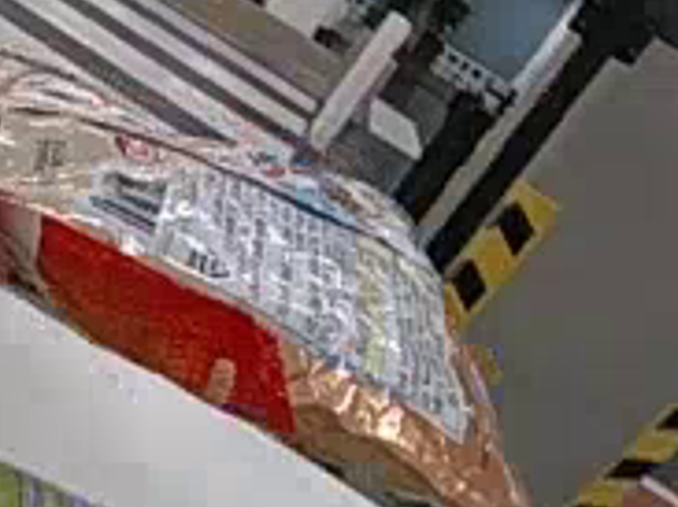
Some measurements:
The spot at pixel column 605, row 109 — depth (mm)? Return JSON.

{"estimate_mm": 2053}

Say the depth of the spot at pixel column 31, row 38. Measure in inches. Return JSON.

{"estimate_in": 134.0}

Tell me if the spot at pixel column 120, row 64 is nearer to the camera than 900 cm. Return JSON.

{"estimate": true}

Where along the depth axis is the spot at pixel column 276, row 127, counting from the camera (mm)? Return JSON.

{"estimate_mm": 4761}

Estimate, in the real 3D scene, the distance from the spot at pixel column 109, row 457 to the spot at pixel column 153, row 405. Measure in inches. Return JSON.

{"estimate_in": 2.8}

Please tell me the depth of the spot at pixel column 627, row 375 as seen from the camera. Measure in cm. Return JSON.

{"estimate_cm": 225.7}

